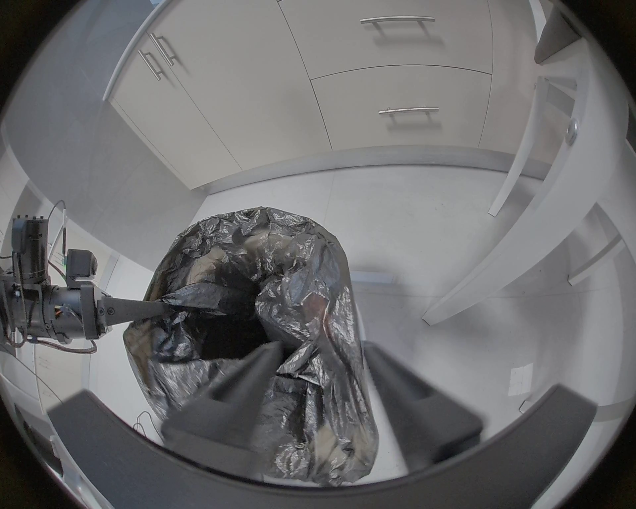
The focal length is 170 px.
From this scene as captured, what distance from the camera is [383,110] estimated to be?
0.337m

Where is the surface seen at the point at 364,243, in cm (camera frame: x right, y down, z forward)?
(11.9, -3.1, 43.7)

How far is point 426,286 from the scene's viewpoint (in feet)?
1.115

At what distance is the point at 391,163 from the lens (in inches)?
21.33

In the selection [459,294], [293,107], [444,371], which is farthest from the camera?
[293,107]

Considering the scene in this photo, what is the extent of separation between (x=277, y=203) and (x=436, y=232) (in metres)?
0.529

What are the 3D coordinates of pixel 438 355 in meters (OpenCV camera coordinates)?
(0.239, 0.200, 0.267)

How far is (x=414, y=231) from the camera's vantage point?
409mm

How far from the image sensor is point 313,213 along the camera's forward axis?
0.539 metres

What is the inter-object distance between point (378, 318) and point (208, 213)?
0.883m

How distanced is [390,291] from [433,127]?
1.483ft

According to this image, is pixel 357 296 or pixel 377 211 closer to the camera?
pixel 357 296

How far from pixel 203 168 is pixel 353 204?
66.5 centimetres

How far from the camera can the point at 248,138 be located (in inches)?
19.12

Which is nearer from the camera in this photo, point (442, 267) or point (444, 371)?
point (444, 371)

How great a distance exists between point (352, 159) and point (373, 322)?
53.7 centimetres

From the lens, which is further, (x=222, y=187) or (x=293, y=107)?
(x=222, y=187)

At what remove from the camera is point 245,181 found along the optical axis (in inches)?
29.48

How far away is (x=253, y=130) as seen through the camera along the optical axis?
18.02 inches

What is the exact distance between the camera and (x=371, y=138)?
42.8 centimetres

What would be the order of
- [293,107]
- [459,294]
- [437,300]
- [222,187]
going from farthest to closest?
[222,187], [293,107], [437,300], [459,294]

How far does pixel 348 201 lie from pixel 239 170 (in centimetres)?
46.4

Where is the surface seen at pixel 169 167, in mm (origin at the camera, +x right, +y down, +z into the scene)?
(-730, -429, 613)
